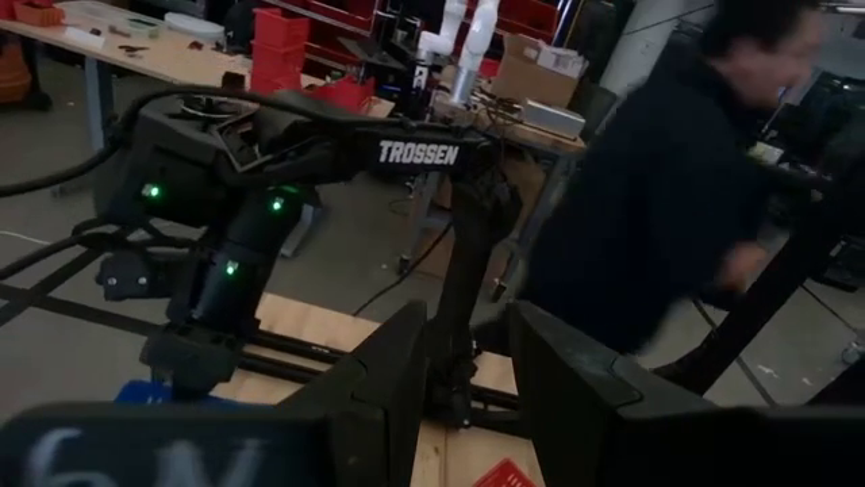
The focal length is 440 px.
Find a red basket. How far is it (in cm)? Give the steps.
Pixel: (280, 33)
Endpoints: (256, 28), (308, 28)
Apparent size = 308 − 256 = 52 px
Actual size ≈ 22.4 cm
Distance = focal length × actual size ÷ apparent size = 440 × 22.4 ÷ 52 = 189.5 cm
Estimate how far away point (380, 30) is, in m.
3.566
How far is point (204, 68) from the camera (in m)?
2.082
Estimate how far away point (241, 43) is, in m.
2.705
